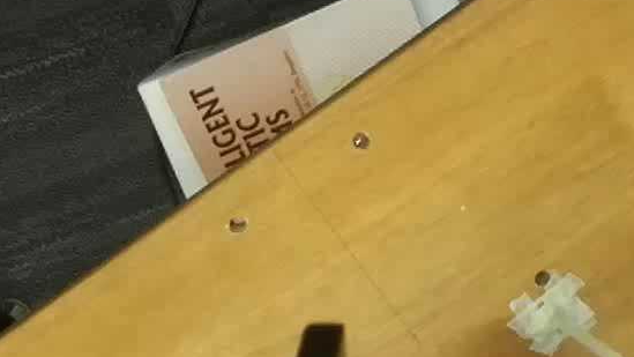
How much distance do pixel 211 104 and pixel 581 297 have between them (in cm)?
45.6

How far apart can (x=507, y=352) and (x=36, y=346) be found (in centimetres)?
26.4

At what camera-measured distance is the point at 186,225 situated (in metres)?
0.463

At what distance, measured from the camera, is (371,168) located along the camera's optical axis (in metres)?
0.459

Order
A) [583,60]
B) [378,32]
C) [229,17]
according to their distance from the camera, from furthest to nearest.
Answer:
1. [229,17]
2. [378,32]
3. [583,60]

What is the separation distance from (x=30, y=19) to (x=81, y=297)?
2.604ft

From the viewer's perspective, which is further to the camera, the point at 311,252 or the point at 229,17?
the point at 229,17

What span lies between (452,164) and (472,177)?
0.045 feet

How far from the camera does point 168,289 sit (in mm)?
470

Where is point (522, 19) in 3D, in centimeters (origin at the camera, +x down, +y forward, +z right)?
(-8.4, 44.5, 10.8)

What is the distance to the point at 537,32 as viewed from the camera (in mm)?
447

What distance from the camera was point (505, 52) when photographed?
44.9 cm

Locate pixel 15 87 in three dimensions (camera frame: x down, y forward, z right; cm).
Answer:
(-11.8, 119.1, -39.6)

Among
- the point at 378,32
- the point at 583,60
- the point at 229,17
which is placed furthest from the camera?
the point at 229,17

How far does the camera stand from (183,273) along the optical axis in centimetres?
46.8

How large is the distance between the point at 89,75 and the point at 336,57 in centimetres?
48.6

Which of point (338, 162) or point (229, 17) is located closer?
point (338, 162)

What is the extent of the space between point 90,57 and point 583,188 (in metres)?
0.864

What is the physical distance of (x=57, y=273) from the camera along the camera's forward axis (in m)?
1.235

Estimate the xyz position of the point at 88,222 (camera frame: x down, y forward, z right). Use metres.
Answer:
(0.064, 1.223, -0.316)

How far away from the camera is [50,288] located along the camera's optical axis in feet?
4.064

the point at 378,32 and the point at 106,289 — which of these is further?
the point at 378,32

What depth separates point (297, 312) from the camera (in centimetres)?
47.5
